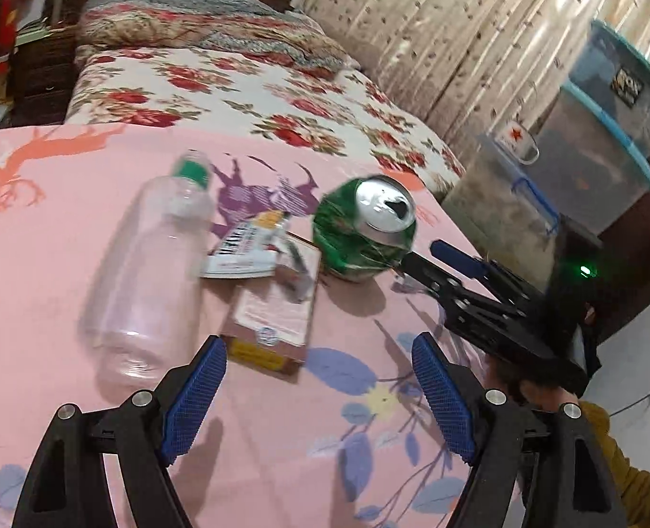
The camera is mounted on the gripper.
Could you estimate how far the torn wrapper near (246,251) is from the camera?
=> Its depth is about 0.212 m.
Could you estimate how far the flat pink carton near (277,322) is from the camera?
=> Its depth is about 0.194 m.
Could you estimate how far the crushed green can near (363,232) is from the camera?
=> Its depth is about 0.230 m.
Could you estimate how far the spot at pixel (567,338) is from the camera?
=> Its depth is about 0.133 m.
Could you estimate how far the spot at pixel (109,136) is from the camera?
=> Its depth is about 0.274 m.
Could you estimate how far the spot at pixel (462,112) is from the camera?
=> Its depth is about 1.192 m.
I'd like to know the distance between the spot at pixel (567,338) and the flat pink carton near (277,322).
=> Just about 0.195 m.
